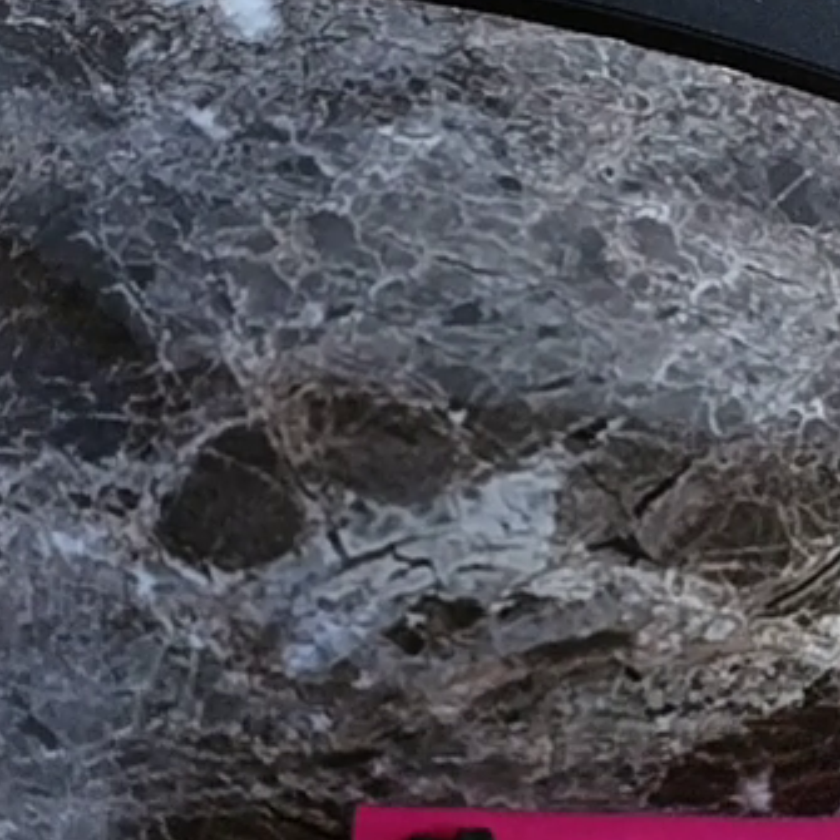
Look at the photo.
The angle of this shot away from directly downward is 7 deg.
